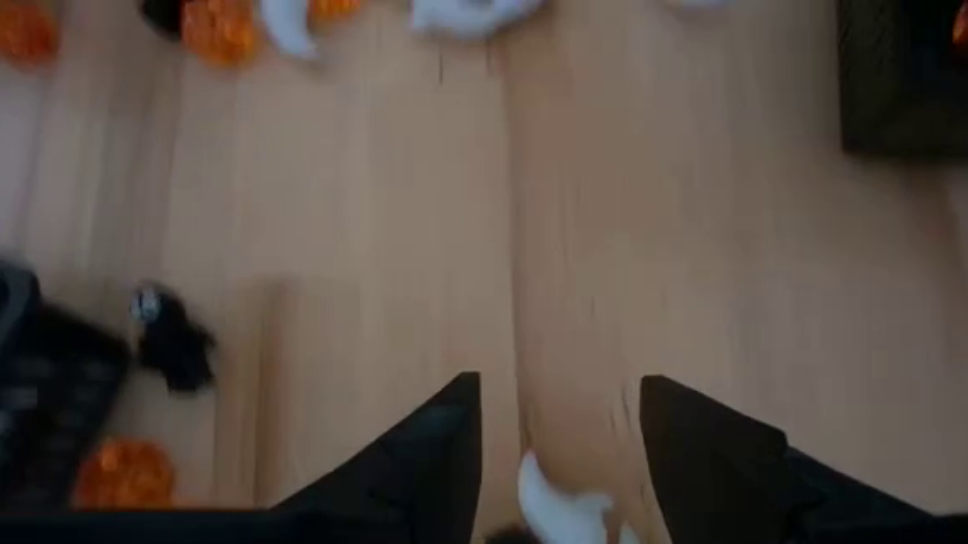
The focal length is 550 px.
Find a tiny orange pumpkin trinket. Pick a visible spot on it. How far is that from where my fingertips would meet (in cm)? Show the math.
Where the fingertips would meet: pixel (576, 403), depth ~ 11.0 cm
Tiny orange pumpkin trinket: pixel (127, 472), depth ~ 15.5 cm
Forward = object depth - fingertip depth = 15.5 - 11.0 = 4.5 cm
Right of the fingertips ~ -12.5 cm
Down from the fingertips ~ 2.8 cm
Distance = sqrt(forward**2 + right**2 + down**2) = sqrt(4.5**2 + (-12.5)**2 + 2.8**2) = 13.6 cm
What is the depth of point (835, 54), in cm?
18.2
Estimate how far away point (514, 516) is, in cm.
15.5
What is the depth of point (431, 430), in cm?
7.8
